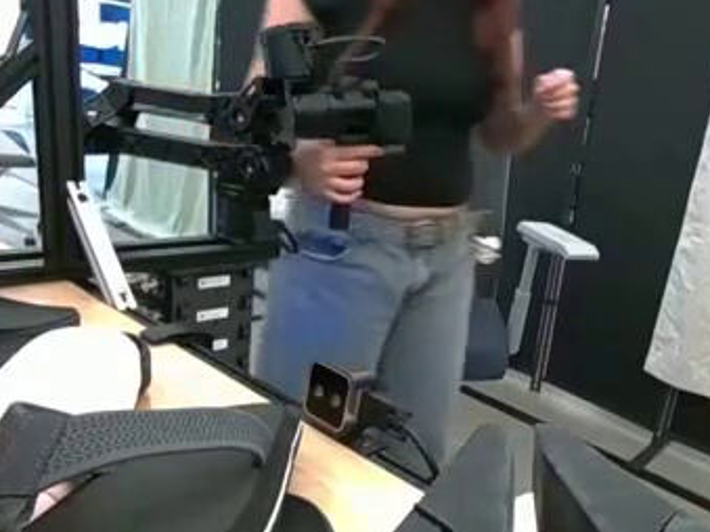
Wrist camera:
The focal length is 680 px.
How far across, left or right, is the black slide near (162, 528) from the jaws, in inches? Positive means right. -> -5.1
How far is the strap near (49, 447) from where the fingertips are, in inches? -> 8.4
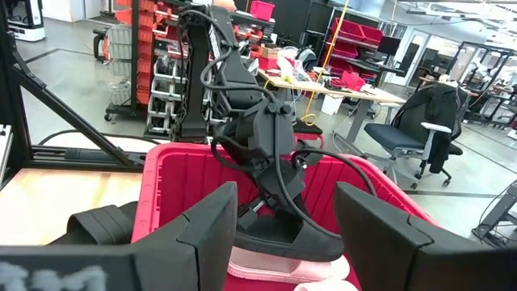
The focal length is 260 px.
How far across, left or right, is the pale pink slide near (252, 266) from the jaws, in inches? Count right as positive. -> -0.9
